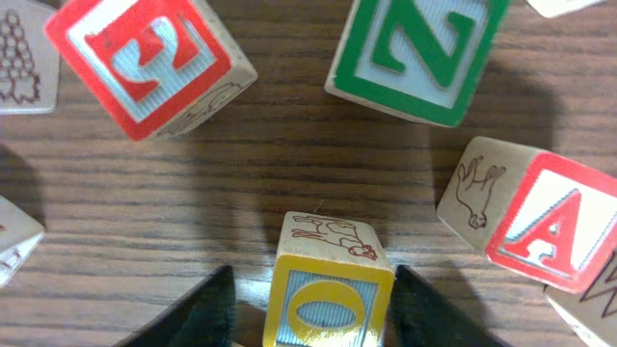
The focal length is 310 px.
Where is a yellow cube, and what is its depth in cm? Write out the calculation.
Position in the image: (333, 280)
Opposite edges: (272, 277), (389, 296)
Size in the image = √((389 − 272)² + (296 − 277)²) = 119 px
Physical size ≈ 2.9 cm
Depth = focal length × physical size / size in the image = 310 × 2.9 / 119 = 7.6 cm
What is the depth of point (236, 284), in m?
0.111
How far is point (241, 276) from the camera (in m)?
0.110
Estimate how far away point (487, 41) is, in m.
0.065
